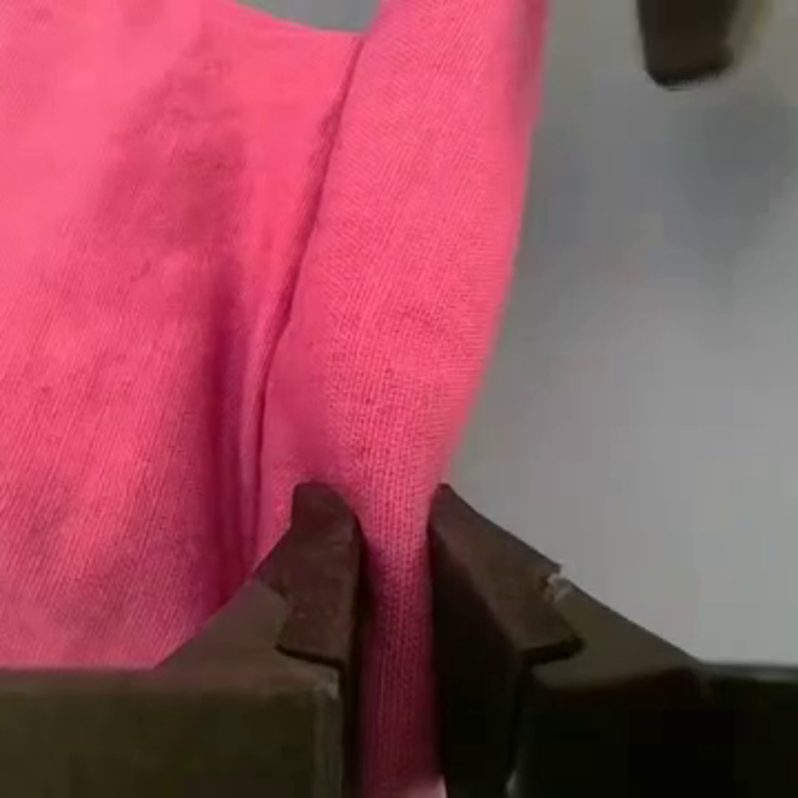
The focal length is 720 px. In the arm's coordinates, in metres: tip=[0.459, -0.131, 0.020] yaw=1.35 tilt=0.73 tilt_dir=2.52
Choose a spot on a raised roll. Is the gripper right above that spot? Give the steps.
Raised roll: at (424, 264)
Where the gripper would land: (337, 548)
Gap right in the picture ~ 0.000 m
Gap up in the picture ~ 0.036 m
Picture right, in the arm's axes = (cos(yaw), sin(yaw)) = (cos(1.35), sin(1.35)) = (0.219, 0.976)
Picture up, in the arm's axes = (-sin(yaw), cos(yaw)) = (-0.976, 0.219)
Move = gap right * picture right + gap up * picture up = 0.000 * (0.219, 0.976) + 0.036 * (-0.976, 0.219) = (-0.035, 0.008) m
New position = tip + move = (0.459, -0.131) + (-0.035, 0.008) = (0.424, -0.123) m
Distance to move = sqrt((-0.035)**2 + 0.008**2) = 0.036 m
Lined up (within 0.02 m)? 0.036 >= 0.02, so no
